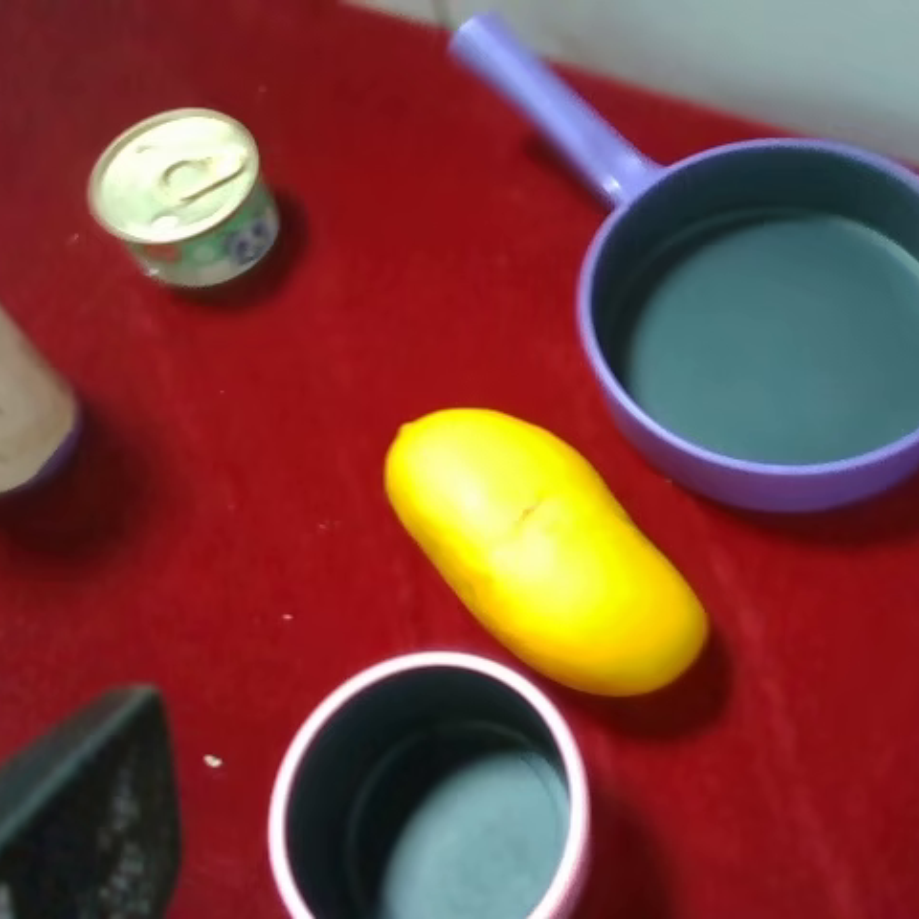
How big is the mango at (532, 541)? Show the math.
Physical size ~ 11.6 cm
Edges: (429, 414), (654, 690)
Size in the image = sqrt((654 - 429)**2 + (690 - 414)**2) = 356 px
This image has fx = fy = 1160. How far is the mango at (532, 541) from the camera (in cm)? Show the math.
Distance = focal length * physical size / size in the image = 1160 * 11.6 / 356 = 37.8 cm
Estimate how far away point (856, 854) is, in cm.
35.8
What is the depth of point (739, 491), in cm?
40.1
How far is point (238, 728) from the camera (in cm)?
39.2
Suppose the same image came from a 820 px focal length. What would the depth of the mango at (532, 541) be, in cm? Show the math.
Distance = focal length * physical size / size in the image = 820 * 11.6 / 356 = 26.7 cm
